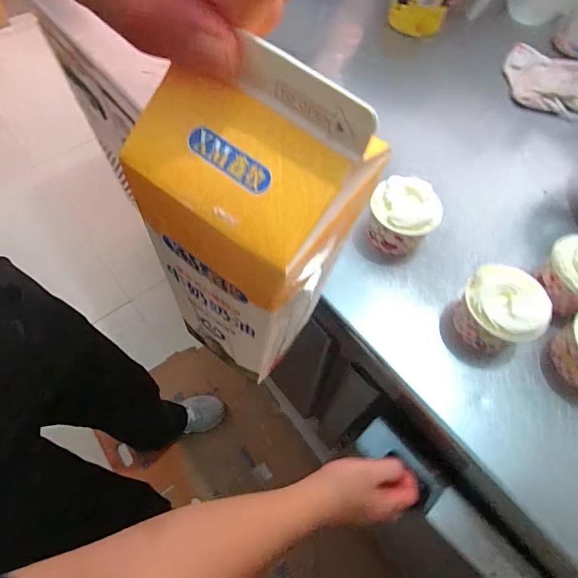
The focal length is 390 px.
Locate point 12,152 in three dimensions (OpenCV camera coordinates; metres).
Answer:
(-1.144, -0.564, 1.612)

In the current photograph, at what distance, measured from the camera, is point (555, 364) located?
41.1 centimetres

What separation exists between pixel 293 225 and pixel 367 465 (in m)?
0.34

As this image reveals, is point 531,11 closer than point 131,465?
Yes

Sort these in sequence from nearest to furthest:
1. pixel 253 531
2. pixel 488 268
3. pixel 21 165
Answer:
1. pixel 253 531
2. pixel 488 268
3. pixel 21 165

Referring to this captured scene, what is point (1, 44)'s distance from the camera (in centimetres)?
199.0

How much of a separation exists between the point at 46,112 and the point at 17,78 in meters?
0.20

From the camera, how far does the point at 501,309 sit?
38.0cm

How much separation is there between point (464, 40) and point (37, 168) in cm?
161.6

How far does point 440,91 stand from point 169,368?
3.425 feet

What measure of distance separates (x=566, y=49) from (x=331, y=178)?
2.672 ft

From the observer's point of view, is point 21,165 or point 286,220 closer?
point 286,220

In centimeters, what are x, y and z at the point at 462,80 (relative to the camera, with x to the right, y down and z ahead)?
(34.4, -41.3, 77.1)

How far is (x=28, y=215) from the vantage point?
1.51m

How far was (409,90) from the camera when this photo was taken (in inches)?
33.17

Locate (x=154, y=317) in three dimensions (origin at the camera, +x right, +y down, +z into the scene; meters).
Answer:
(-0.459, 0.096, 1.325)

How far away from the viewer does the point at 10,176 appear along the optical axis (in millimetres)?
1552

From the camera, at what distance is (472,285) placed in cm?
40.1

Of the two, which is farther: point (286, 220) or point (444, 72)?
point (444, 72)

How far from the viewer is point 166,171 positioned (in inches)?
5.07

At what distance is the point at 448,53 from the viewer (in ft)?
2.51

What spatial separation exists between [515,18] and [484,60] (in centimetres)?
12.6

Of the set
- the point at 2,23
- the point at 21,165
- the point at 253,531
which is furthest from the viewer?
the point at 2,23
